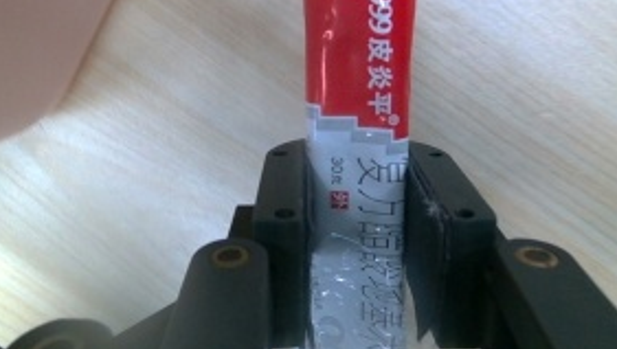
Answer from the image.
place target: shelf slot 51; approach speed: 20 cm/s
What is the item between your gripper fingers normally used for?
Applying ointment to the skin
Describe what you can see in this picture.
Your black gripper is holding a red and silvery-white tube with Chinese writing on it, above a pale wood-grain surface, with a plain pinkish shape at the upper left.
Verify: point (348, 214) has smaller depth from the camera than point (7, 156). Answer yes or no.
Yes
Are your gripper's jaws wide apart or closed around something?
They are closed around the item between them.
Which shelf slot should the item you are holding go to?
Slot 51
Which is the closer of the two, the red-and-white tube located at (356, 108) or point (91, 185)?
The red-and-white tube located at (356, 108)
Give the depth of point (545, 238) relative to the camera.
12.8 centimeters
